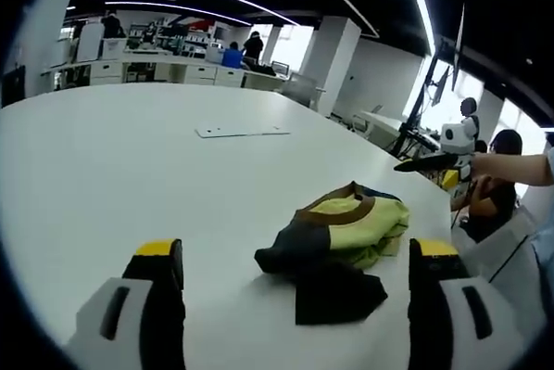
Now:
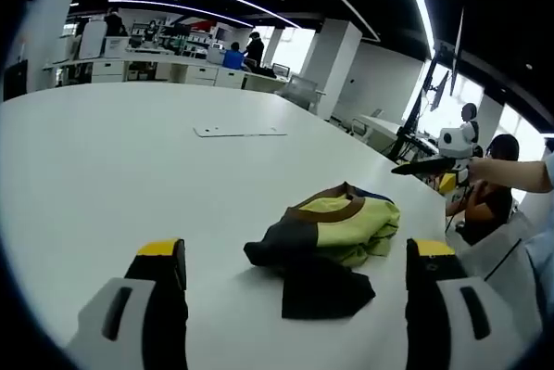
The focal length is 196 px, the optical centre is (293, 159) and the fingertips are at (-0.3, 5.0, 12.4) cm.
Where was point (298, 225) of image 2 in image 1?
[309, 229]
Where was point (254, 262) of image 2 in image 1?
[265, 270]
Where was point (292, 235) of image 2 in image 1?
[303, 239]
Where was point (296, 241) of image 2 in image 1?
[308, 246]
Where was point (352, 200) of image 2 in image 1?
[362, 201]
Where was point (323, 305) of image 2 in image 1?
[336, 310]
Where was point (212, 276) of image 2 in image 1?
[221, 285]
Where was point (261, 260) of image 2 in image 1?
[273, 267]
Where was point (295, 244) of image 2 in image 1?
[307, 249]
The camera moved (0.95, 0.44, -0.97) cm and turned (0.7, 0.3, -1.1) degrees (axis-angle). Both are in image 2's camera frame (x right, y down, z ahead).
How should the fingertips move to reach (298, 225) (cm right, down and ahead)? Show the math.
Match in image 1: (309, 229)
Lens distortion: small
Without the rotation = (309, 229) rotated by (-0.7, -0.3, 1.1) degrees = (307, 232)
Shift in x = 307 - 298 = 9 px, too small to triangulate
Depth by eye ~ 21.9 cm
Right of the camera ~ 0.6 cm
Down from the camera ~ 7.7 cm
Offset = (right, down, depth) - fingertips = (0.6, 7.7, 21.9) - (-0.3, 5.0, 12.4) = (0.9, 2.7, 9.5) cm
Is that point where the fingertips would close? no
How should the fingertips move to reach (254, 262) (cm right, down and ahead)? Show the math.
Match in image 1: (265, 270)
Lens distortion: large, but it mostly cancels out here
Without the rotation = (265, 270) rotated by (-0.7, -0.3, 1.1) degrees = (262, 273)
Shift in y = 273 - 262 = 11 px
Pixels from centre = 273 - 159 = 114 px
Depth = (focal length * move down - pixels from centre * move ahead) / shift = (196 * 0.44 - 114 * (-0.97)) / 11 = (86.24 - (-110.58)) / 11 = 196.82 / 11 = 17.9 cm
Right of the camera ~ -4.0 cm
Down from the camera ~ 10.6 cm
Offset = (right, down, depth) - fingertips = (-4.0, 10.6, 17.9) - (-0.3, 5.0, 12.4) = (-3.7, 5.6, 5.5) cm
Is that point where the fingertips would close? no
